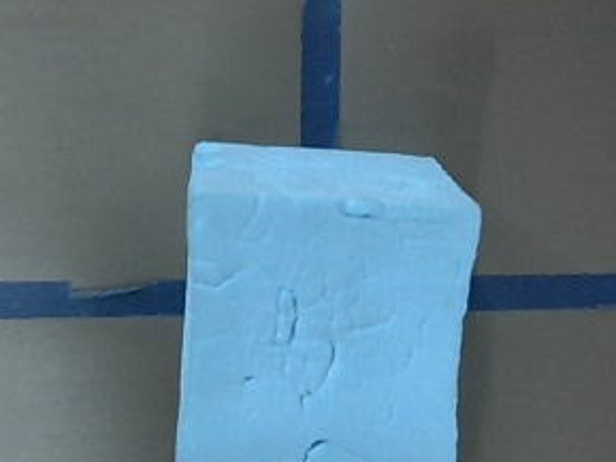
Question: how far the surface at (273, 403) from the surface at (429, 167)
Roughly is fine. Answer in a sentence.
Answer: From the surface at (273, 403) to the surface at (429, 167) it is 74 mm.

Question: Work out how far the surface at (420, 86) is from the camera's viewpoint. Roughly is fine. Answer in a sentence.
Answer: Along the camera's viewing axis, the surface at (420, 86) is 250 mm out.

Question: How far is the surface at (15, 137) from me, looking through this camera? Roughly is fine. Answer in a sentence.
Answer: The surface at (15, 137) has a depth from the camera of 247 mm.

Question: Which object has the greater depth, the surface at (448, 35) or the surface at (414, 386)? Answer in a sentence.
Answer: Measured from the camera, the farther of the surface at (448, 35) and the surface at (414, 386) is the surface at (448, 35).

